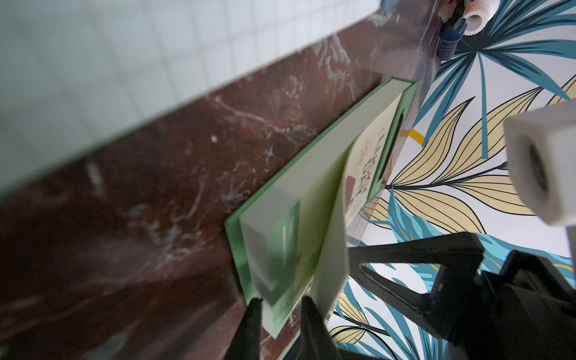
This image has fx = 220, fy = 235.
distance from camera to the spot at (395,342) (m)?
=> The camera is 0.567 m from the spot at (395,342).
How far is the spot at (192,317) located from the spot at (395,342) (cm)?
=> I get 66.8 cm.
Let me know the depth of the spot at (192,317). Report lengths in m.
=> It's about 0.075 m away.
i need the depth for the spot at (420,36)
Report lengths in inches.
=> Somewhere near 7.6 in.
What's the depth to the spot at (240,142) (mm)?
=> Its depth is about 61 mm.
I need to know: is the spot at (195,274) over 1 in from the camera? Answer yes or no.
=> Yes.
